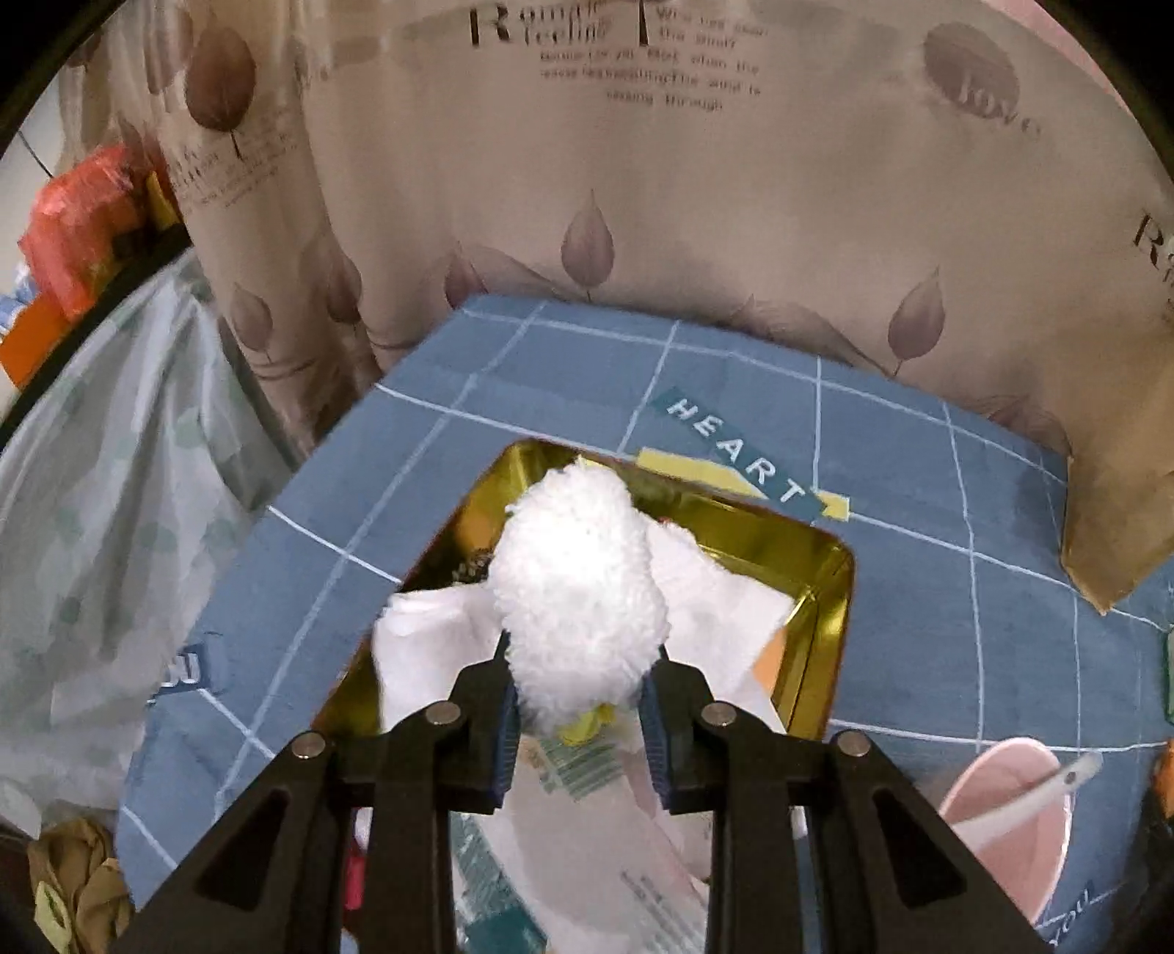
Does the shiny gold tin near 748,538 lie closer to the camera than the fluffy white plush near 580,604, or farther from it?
farther

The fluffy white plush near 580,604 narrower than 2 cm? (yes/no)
no

